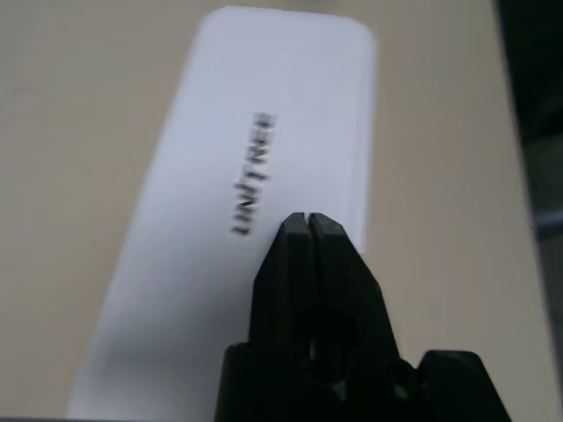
How far back from the lens is pixel (530, 174) (centimeters)? Roughly is fine.
Answer:
about 32 cm
depth from camera for pixel (339, 273)
[centimeters] Roughly is fine.
Answer:
about 8 cm
how far is pixel (339, 273) from pixel (530, 174) in real life
[centimeters] Roughly is fine.
Answer:
about 33 cm
Next: pixel (324, 106) or pixel (294, 261), which is closer to the camera?
Answer:
pixel (294, 261)
Work out how far pixel (59, 73) is from pixel (106, 81). [centimeters] Roughly is fine.
Answer:
about 3 cm
How far does pixel (106, 81) lie from the point of view of this shot (centimeters)? Roughly is fine.
Answer:
about 18 cm
Looking at this photo, what's the depth of pixel (131, 334) (centimeters)? Roughly is fine.
Answer:
about 13 cm
Tell me how far into the scene pixel (59, 73) sits, measured from the camera. [centimeters] Roughly is fine.
Answer:
about 19 cm
